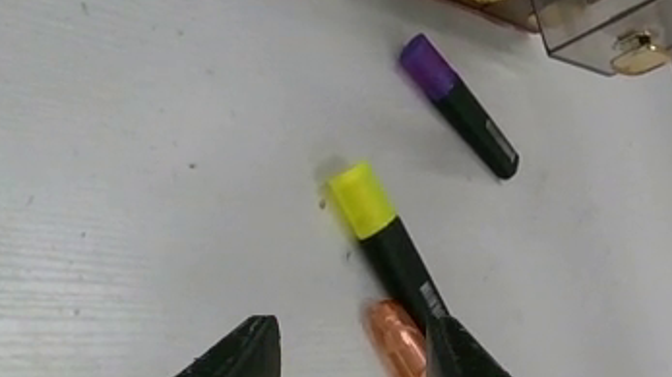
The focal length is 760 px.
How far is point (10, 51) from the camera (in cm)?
26.5
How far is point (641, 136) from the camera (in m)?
0.687
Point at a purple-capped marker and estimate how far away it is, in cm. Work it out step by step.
Position in the image: (421, 58)
Edge pixels: (406, 43), (513, 170)
Size in the image = √((513 − 406)² + (170 − 43)²) = 166 px
Real size ≈ 10.4 cm
Depth = focal length × real size ÷ size in the image = 760 × 10.4 ÷ 166 = 47.6 cm
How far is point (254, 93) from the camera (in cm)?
34.6
